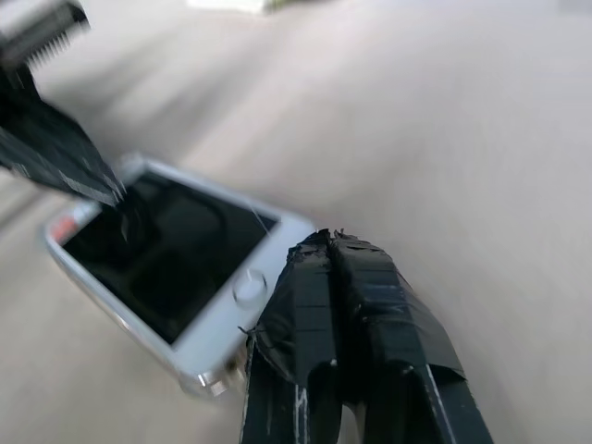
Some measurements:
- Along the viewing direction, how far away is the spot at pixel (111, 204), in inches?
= 5.6
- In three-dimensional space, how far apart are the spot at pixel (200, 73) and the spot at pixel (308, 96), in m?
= 0.079
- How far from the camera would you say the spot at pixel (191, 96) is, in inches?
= 8.1
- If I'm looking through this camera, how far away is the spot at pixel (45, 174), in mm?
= 140
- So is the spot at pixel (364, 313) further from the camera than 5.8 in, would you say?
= Nope
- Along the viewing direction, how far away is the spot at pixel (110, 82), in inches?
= 9.4
